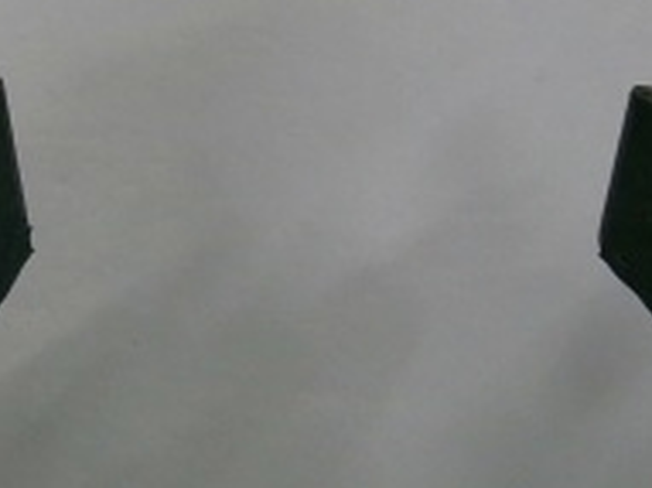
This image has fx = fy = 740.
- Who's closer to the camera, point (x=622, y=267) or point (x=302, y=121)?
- point (x=622, y=267)
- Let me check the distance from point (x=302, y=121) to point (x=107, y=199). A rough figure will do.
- approx. 40 millimetres
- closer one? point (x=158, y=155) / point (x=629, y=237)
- point (x=629, y=237)
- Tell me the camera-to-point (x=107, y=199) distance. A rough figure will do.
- approx. 133 millimetres
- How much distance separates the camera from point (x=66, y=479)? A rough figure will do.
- approx. 114 millimetres
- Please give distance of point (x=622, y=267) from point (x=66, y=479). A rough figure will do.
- approx. 86 millimetres
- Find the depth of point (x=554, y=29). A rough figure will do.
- approx. 158 millimetres
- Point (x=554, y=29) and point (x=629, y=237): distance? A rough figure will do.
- approx. 76 millimetres
